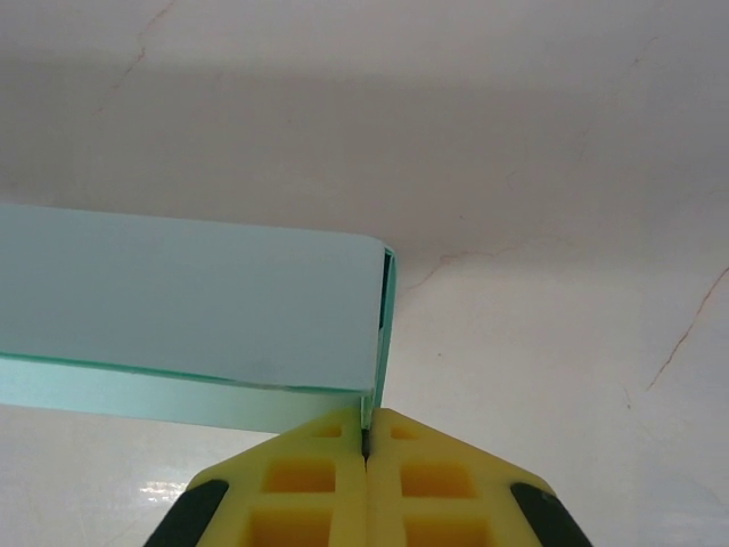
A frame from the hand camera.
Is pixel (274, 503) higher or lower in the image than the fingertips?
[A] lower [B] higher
A
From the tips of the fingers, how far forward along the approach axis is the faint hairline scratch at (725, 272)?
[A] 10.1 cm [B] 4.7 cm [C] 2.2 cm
A
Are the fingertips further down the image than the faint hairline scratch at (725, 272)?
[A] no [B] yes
B
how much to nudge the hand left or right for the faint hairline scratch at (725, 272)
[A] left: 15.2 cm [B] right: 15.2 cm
B
